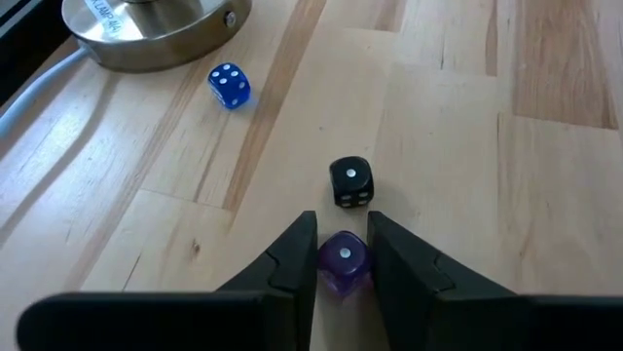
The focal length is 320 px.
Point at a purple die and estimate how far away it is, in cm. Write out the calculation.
Location: (343, 262)
Opposite edges: (329, 238), (360, 286)
Apparent size = sqrt((360 - 329)^2 + (286 - 238)^2) = 57 px
Actual size: about 1.7 cm
Depth = focal length * actual size / apparent size = 320 * 1.7 / 57 = 9.5 cm
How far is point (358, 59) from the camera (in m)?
0.155
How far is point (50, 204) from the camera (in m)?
0.136
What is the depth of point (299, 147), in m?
0.138
